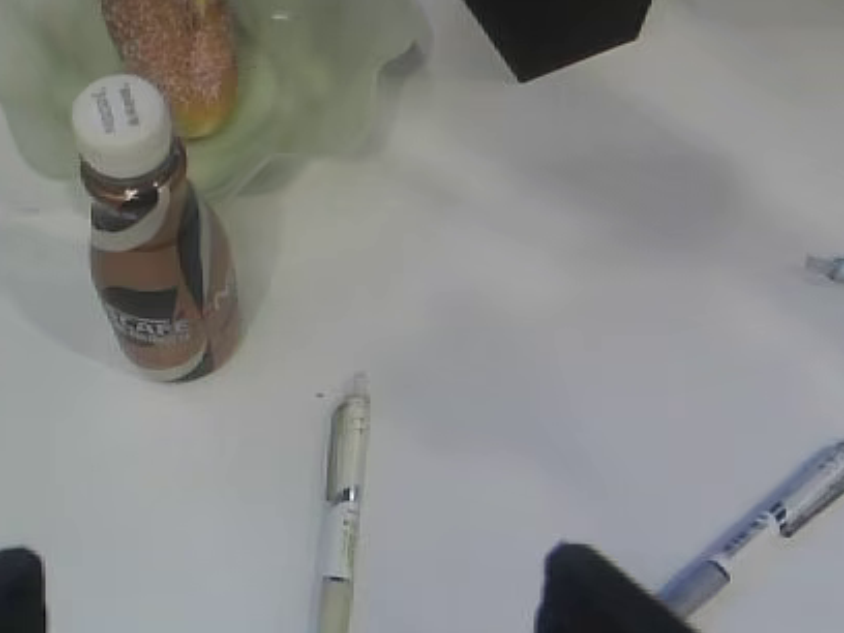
Operator: Looking at the image, does the pen located at (346, 456) sit to the right of the end effector?
Robot: yes
Operator: Figure out whether the coffee bottle located at (162, 265) lies left or right of the hand.
Robot: left
Operator: Along the direction of approach, how far does the coffee bottle located at (162, 265) lie ahead of the tips? I need it in centimetres. Roughly is fine. Number only.
Robot: 27
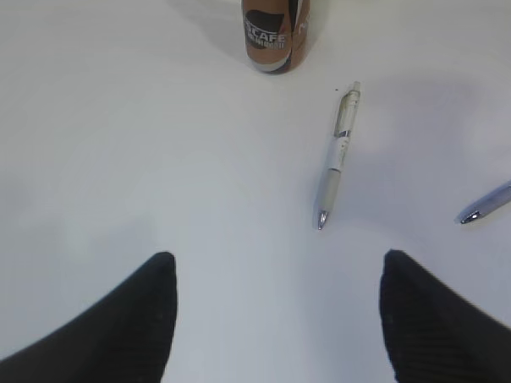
Operator: Looking at the image, does the pen located at (350, 100) sit to the right of the end effector?
Robot: yes
Operator: Along the direction of approach, how far does the bottle located at (275, 8) lie ahead of the tips? I need it in centimetres. Roughly is fine. Number only.
Robot: 24
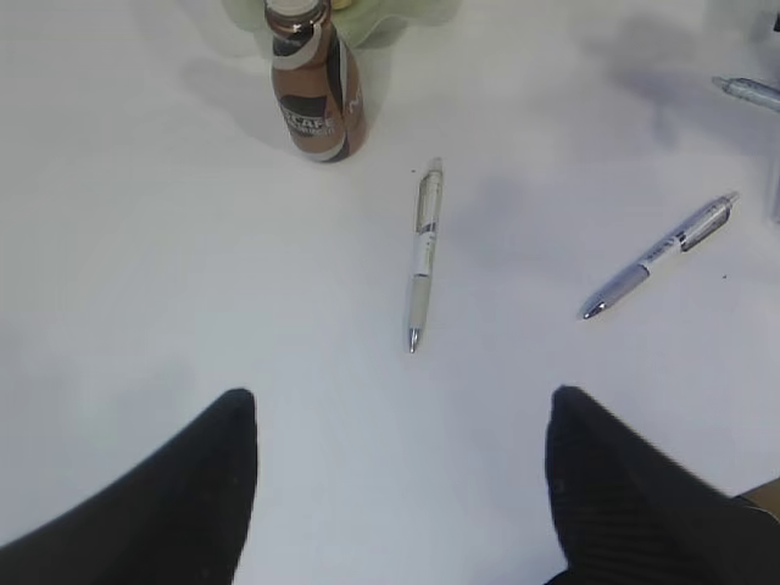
Operator: Looking at the image, does the coffee bottle located at (315, 67) sit to the right of the end effector?
Robot: no
Operator: Along the direction of approach, how far does the pen located at (702, 224) lie ahead of the tips? I need it in centimetres. Roughly is fine. Number only.
Robot: 31
